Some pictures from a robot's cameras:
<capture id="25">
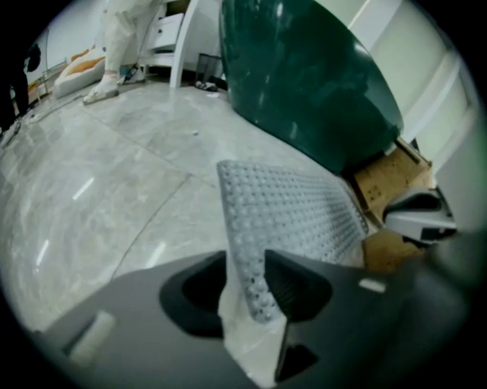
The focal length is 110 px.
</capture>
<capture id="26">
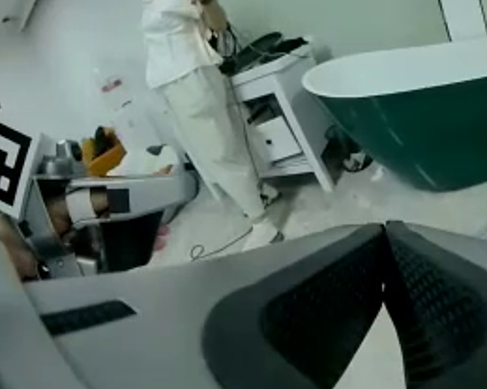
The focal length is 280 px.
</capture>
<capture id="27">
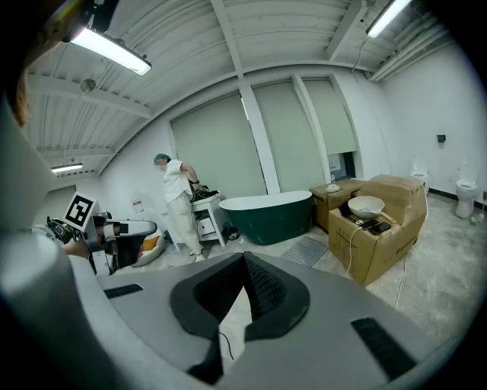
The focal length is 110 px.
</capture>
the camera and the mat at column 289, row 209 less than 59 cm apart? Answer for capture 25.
Yes

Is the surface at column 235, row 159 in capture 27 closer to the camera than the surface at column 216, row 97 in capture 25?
No

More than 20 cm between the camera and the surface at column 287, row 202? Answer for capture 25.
Yes

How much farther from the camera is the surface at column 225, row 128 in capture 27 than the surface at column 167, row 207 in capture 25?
174.5 cm

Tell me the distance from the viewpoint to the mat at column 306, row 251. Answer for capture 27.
111.8 cm

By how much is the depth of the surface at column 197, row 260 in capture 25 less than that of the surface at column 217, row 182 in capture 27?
207.5 cm

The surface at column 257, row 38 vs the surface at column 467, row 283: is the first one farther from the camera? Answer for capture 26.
Yes

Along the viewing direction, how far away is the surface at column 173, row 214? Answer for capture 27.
131.0 cm

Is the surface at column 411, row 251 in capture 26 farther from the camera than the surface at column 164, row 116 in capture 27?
No

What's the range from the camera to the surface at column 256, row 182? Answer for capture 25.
28.7 cm

